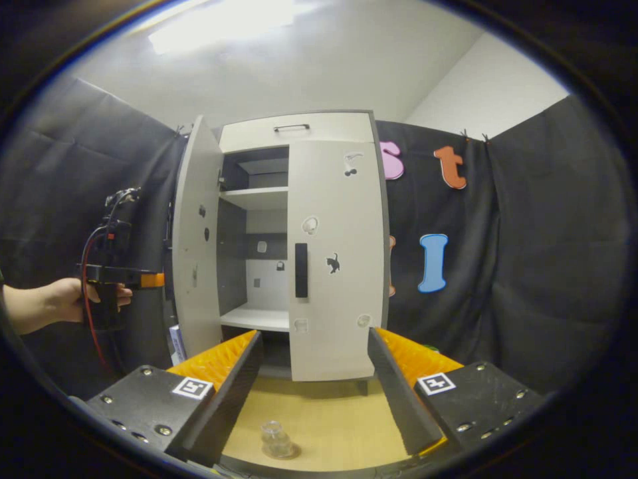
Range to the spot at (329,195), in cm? The spot at (329,195) appears at a camera distance of 57.5 cm.
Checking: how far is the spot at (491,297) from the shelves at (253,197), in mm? The distance of the spot at (491,297) from the shelves at (253,197) is about 1320 mm.
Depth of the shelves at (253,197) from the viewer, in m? Seen from the camera, the shelves at (253,197) lies at a depth of 0.654 m.
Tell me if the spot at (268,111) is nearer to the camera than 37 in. No.
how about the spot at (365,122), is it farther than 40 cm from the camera Yes.
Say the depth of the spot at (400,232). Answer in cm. The spot at (400,232) is at a depth of 92.7 cm.
